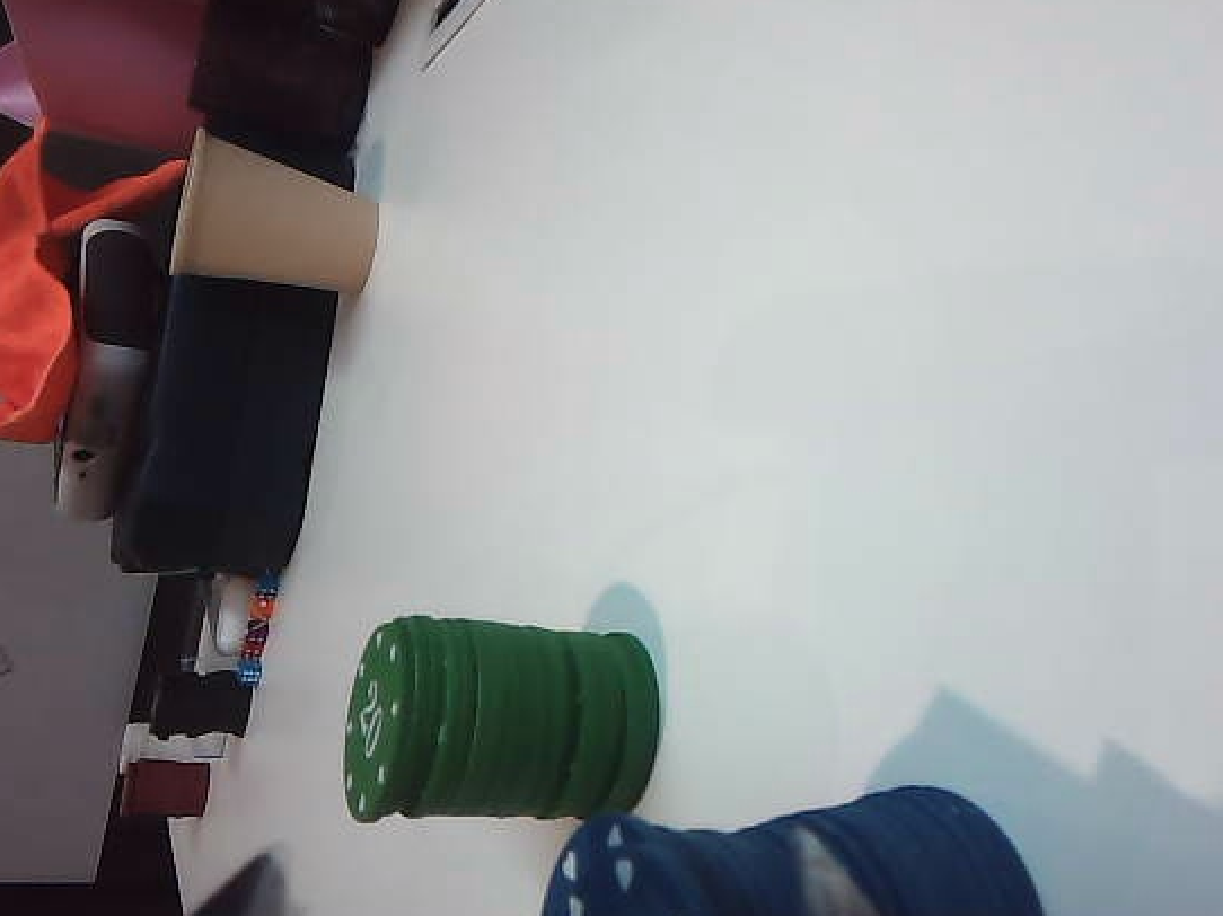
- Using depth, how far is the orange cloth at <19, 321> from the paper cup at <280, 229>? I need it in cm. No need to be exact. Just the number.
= 20
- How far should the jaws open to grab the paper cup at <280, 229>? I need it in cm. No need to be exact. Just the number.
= 6
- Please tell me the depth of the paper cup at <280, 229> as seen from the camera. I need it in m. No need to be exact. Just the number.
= 0.52
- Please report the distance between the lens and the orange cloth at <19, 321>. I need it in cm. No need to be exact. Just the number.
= 60
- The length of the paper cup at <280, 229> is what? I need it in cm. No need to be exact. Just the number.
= 9
